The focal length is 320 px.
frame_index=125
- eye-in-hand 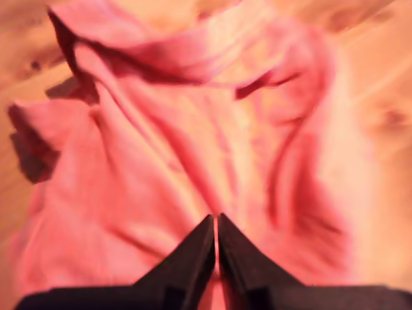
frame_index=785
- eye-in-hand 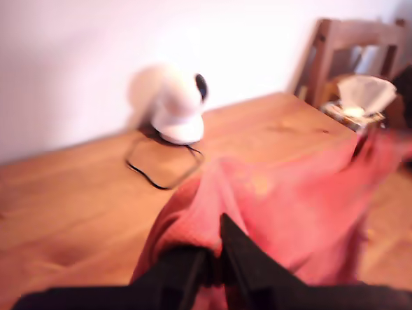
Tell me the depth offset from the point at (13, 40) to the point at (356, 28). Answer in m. Roughly 0.393 m
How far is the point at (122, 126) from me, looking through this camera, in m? Roughly 0.538 m
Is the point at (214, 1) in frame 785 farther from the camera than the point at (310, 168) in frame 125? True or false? True
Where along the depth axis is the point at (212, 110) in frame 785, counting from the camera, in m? Roughly 0.645 m
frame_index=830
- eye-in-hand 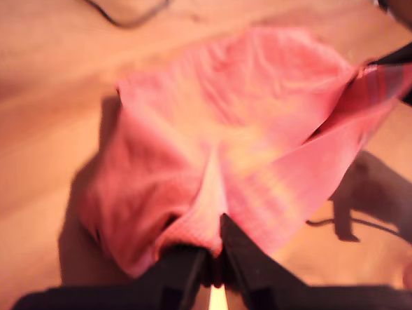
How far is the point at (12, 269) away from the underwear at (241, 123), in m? Roughly 0.206 m
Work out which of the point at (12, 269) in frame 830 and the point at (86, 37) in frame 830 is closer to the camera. The point at (12, 269) in frame 830
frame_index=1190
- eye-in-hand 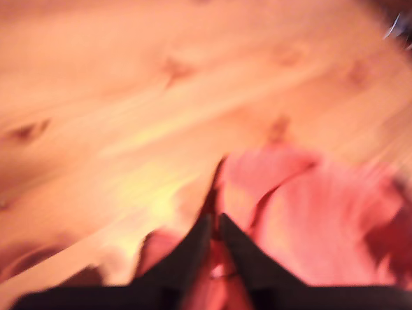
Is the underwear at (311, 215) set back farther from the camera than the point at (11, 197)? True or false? True
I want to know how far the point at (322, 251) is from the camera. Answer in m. Roughly 0.287 m
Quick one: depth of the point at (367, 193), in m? Roughly 0.330 m
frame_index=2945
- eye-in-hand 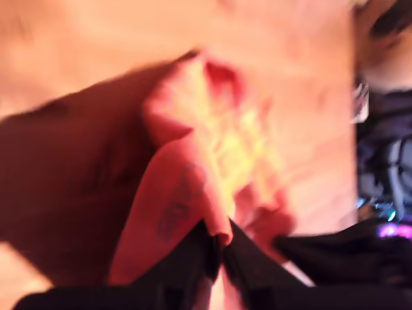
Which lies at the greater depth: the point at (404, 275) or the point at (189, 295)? The point at (404, 275)
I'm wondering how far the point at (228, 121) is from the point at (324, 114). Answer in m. Roughly 0.257 m
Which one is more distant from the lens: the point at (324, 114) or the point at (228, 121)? The point at (324, 114)
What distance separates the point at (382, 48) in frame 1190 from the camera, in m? Roughly 0.495 m
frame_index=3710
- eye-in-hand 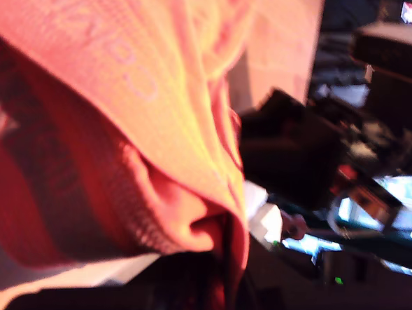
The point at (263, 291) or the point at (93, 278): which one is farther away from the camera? The point at (93, 278)
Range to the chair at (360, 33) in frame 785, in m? Roughly 0.782 m
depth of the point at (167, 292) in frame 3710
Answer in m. Roughly 0.066 m
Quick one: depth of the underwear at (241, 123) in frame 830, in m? Roughly 0.293 m
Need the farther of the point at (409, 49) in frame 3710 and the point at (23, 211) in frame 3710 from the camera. The point at (409, 49) in frame 3710
